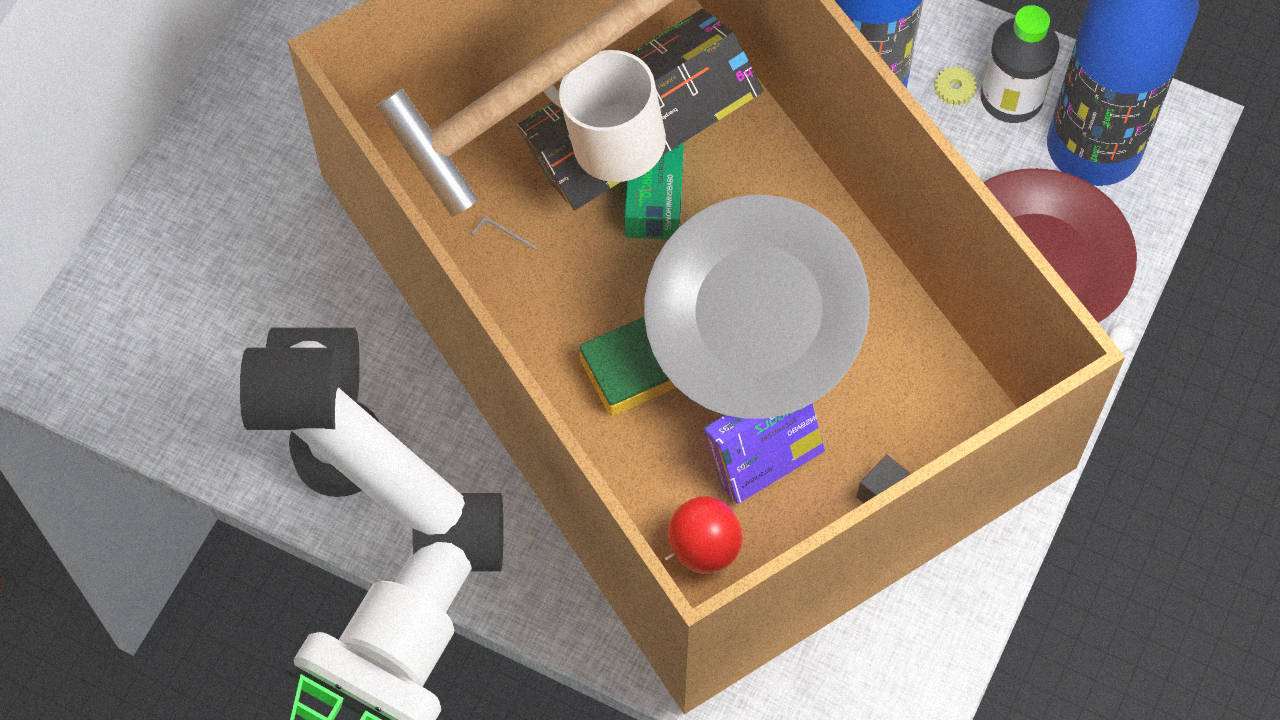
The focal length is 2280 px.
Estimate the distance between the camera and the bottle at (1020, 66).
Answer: About 201 cm
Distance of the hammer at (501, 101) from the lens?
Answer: About 187 cm
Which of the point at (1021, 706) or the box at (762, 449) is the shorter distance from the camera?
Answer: The box at (762, 449)
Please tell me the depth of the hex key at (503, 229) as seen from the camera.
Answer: About 203 cm
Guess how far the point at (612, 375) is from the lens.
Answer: About 194 cm
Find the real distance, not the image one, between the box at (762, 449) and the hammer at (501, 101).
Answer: About 36 cm
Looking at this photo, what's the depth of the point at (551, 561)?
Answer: About 191 cm
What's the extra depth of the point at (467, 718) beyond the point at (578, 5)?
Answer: About 50 cm
